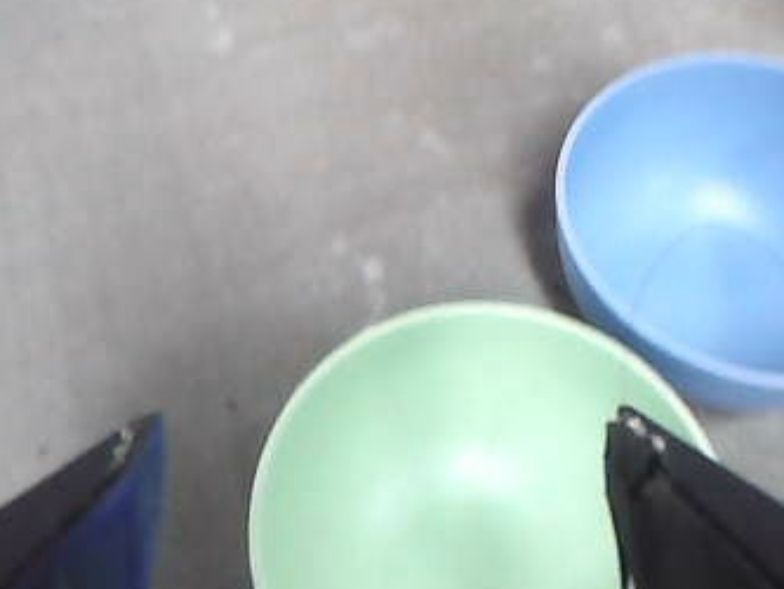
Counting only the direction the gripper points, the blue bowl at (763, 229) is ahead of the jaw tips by 318 millimeters.
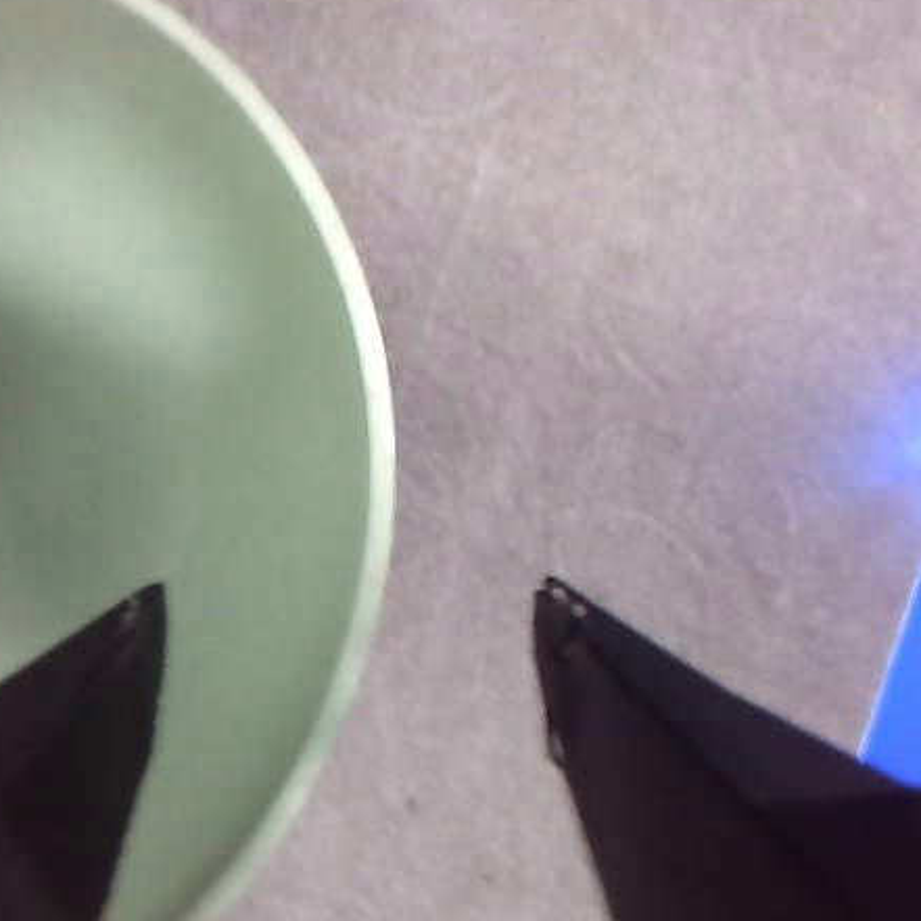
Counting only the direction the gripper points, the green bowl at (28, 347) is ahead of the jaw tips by 96 millimeters.
